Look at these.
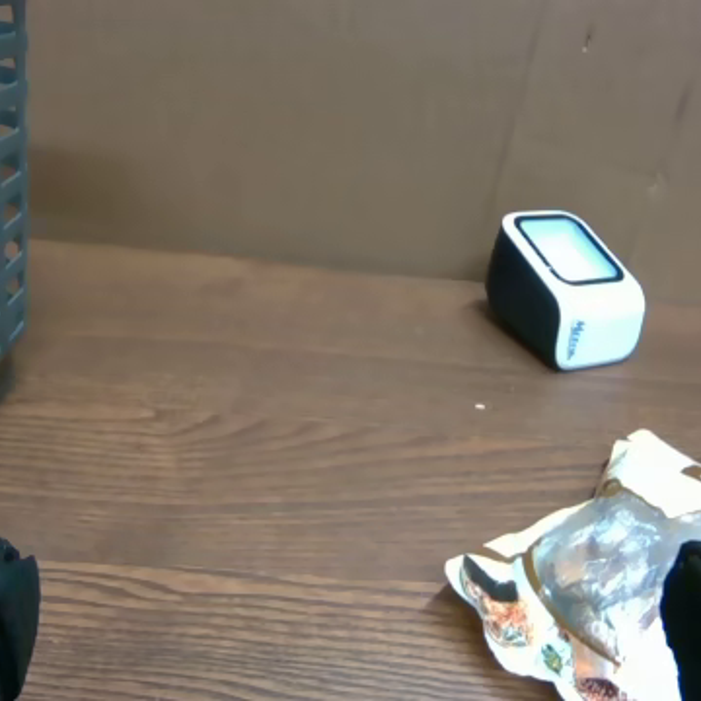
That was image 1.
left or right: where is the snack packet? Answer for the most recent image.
right
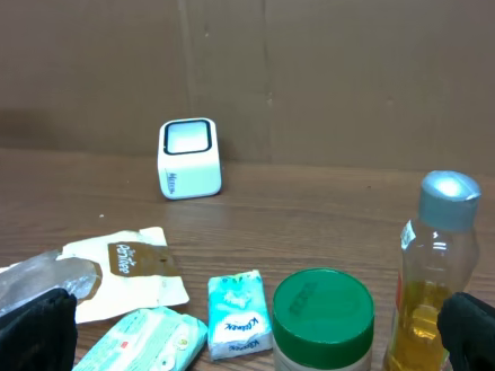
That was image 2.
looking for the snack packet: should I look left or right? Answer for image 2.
left
